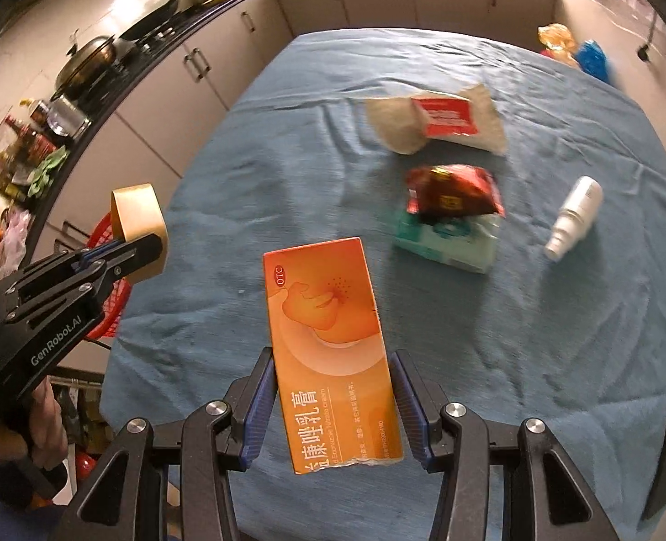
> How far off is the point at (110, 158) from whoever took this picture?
61.1 cm
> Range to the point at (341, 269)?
12.5 cm
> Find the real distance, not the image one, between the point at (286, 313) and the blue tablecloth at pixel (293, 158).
20.1 cm
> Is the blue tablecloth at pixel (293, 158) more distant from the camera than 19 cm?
yes
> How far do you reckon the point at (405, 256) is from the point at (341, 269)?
9.4 cm
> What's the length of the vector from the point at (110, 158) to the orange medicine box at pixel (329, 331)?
92.7 cm
